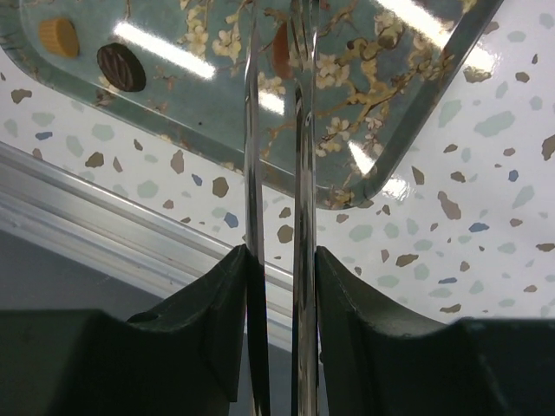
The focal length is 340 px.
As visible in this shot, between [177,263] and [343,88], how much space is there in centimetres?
21.8

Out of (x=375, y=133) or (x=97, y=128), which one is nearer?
(x=375, y=133)

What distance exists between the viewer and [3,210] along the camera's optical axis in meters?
0.32

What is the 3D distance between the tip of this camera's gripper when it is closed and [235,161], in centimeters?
13.6

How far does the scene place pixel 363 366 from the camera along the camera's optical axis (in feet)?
0.19

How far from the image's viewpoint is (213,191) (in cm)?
29.5

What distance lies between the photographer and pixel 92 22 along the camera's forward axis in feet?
0.79

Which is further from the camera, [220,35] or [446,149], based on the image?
[446,149]

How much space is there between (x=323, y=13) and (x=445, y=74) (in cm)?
9.1

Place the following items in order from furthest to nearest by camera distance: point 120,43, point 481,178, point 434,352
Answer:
point 481,178 > point 120,43 > point 434,352

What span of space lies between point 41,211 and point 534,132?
423 mm

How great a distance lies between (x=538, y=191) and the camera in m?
0.27

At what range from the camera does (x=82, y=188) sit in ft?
0.99

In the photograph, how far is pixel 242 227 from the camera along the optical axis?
308 mm

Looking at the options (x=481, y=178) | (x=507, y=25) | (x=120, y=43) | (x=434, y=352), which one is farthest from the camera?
(x=481, y=178)

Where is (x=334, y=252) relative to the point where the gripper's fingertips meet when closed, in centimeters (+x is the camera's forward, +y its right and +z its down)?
(16.2, 4.7, 1.8)

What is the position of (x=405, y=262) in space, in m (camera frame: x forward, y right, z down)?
(0.309, 0.110, 0.044)

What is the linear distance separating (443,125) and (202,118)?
18.3 cm

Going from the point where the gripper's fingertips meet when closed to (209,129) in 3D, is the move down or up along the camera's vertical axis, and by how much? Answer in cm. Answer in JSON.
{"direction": "up", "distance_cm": 8.3}

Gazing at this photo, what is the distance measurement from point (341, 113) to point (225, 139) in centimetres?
9.1

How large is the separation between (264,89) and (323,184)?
87 millimetres

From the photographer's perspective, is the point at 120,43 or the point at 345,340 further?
the point at 120,43

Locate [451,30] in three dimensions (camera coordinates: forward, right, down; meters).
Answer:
(0.224, 0.111, -0.121)

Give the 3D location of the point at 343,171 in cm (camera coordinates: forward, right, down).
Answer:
(27.3, 4.8, -3.4)

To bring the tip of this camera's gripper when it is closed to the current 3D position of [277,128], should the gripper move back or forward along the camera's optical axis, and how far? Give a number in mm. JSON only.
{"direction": "forward", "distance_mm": 113}

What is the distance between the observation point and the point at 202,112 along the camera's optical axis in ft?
0.86

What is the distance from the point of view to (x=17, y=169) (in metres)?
0.30
